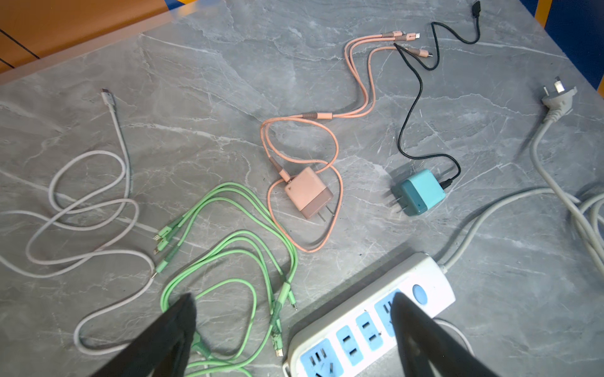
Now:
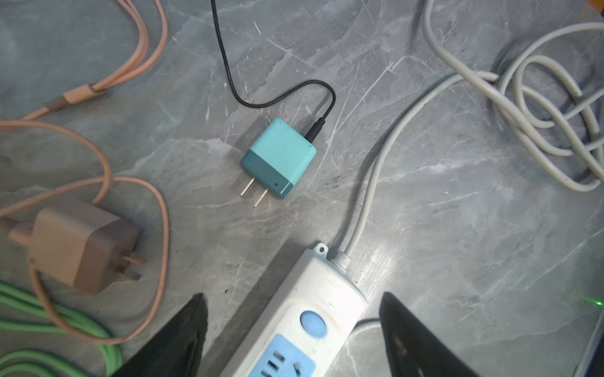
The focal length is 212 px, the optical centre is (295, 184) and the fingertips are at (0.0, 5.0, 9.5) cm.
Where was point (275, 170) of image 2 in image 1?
[420, 197]
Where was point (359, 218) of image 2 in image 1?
[457, 250]
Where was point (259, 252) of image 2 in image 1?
[385, 241]
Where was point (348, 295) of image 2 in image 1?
[445, 288]
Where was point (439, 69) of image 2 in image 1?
[534, 179]
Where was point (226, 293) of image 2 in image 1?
[360, 256]
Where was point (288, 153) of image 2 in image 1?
[430, 191]
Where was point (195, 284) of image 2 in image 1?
[344, 241]
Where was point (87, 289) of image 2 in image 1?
[306, 215]
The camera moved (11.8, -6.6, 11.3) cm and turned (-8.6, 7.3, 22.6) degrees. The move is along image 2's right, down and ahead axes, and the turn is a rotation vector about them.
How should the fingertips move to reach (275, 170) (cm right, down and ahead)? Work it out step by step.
In image 1: (420, 197)
Lens distortion: small
With the camera's turn undone = (420, 197) rotated by (8.6, -7.3, -22.6) degrees = (378, 124)
Parallax in x = 378 - 275 = 103 px
Pixels from centre = 378 - 295 = 83 px
Depth = (focal length * move right - pixels from centre * move ahead) / parallax = (212 * 11.8 - 83 * 11.3) / 103 = (2501.6 - 937.9) / 103 = 1563.7 / 103 = 15.2 cm
Right of the camera = (x - centre x) * depth / focal length = (275 - 295) * 15.2 / 212 = -1.4 cm
Down from the camera = (y - centre y) * depth / focal length = (170 - 184) * 15.2 / 212 = -1.0 cm
Offset = (right, down, depth) - fingertips = (-1.4, -1.0, 15.2) - (0.0, 5.0, 9.5) = (-1.4, -6.0, 5.7) cm
Between the fingers? no
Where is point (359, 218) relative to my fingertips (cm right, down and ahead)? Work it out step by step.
In image 1: (457, 250)
Lens distortion: small
With the camera's turn undone = (457, 250) rotated by (8.6, -7.3, -22.6) degrees = (422, 158)
Parallax in x = 422 - 359 = 63 px
Pixels from centre = 422 - 295 = 127 px
Depth = (focal length * move right - pixels from centre * move ahead) / parallax = (212 * 11.8 - 127 * 11.3) / 63 = (2501.6 - 1435.1) / 63 = 1066.5 / 63 = 16.9 cm
Right of the camera ≈ 5.1 cm
Down from the camera ≈ 2.5 cm
Offset = (right, down, depth) - fingertips = (5.1, 2.5, 16.9) - (0.0, 5.0, 9.5) = (5.1, -2.5, 7.4) cm
Between the fingers? no
